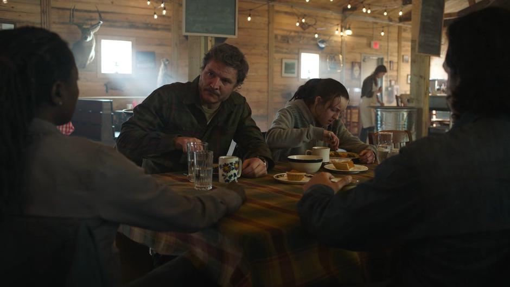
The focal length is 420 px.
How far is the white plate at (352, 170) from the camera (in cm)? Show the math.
Endpoints: (324, 168), (368, 169)
True size: about 23.1 cm
Apparent size = sqrt((368 - 324)^2 + (169 - 168)^2) = 44 px
Depth = focal length * true size / apparent size = 420 * 23.1 / 44 = 220.5 cm
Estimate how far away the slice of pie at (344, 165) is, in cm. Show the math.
Endpoints: (333, 165), (353, 164)
True size: about 10.7 cm
Apparent size = sqrt((353 - 333)^2 + (165 - 164)^2) = 20 px
Depth = focal length * true size / apparent size = 420 * 10.7 / 20 = 224.7 cm
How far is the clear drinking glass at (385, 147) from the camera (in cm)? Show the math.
Endpoints: (380, 131), (380, 162)
True size: about 17.5 cm
Apparent size = 162 - 131 = 31 px
Depth = focal length * true size / apparent size = 420 * 17.5 / 31 = 237.1 cm
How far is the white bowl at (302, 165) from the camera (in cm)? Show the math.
Endpoints: (286, 159), (322, 163)
True size: about 17.4 cm
Apparent size = sqrt((322 - 286)^2 + (163 - 159)^2) = 36 px
Depth = focal length * true size / apparent size = 420 * 17.4 / 36 = 203.0 cm
